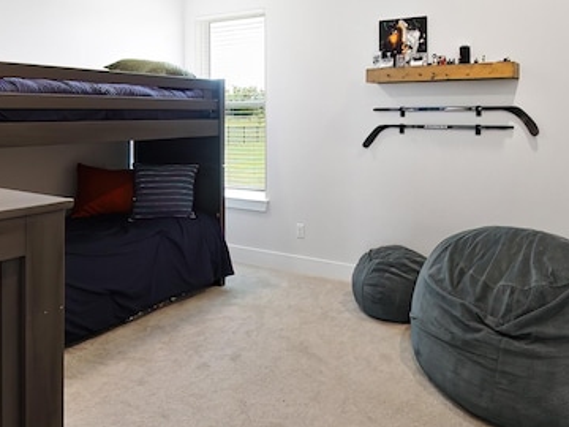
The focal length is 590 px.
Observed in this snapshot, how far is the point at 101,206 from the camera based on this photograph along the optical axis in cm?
405

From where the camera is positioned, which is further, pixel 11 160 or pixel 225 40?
pixel 225 40

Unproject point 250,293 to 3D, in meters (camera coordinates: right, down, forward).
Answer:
(-0.22, 0.54, 4.00)

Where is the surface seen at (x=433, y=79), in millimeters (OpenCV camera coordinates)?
(929, -828, 3583)

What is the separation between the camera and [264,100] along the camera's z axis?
4.63 meters

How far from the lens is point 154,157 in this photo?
458 cm

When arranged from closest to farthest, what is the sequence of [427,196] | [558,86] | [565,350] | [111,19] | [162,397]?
[565,350] → [162,397] → [558,86] → [427,196] → [111,19]

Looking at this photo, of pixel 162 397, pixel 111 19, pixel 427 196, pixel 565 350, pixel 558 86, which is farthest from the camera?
pixel 111 19

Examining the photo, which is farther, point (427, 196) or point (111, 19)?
point (111, 19)

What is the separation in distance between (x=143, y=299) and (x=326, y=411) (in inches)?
58.7

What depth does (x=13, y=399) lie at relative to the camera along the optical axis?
1116 mm

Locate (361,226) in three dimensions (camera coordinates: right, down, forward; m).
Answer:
(0.55, 0.10, 4.15)

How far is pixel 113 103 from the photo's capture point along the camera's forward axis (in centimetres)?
337

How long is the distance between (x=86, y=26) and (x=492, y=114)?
2867 millimetres

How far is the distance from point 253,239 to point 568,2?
9.18ft

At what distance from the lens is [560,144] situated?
3257 millimetres

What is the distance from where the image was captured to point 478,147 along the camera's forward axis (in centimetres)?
356

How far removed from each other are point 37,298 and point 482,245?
2111 millimetres

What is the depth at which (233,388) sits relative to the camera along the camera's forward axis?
2.60m

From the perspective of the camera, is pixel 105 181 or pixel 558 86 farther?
pixel 105 181

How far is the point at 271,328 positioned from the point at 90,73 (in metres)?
1.70

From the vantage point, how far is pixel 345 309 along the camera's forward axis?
362cm

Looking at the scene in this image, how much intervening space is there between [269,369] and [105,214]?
183 cm
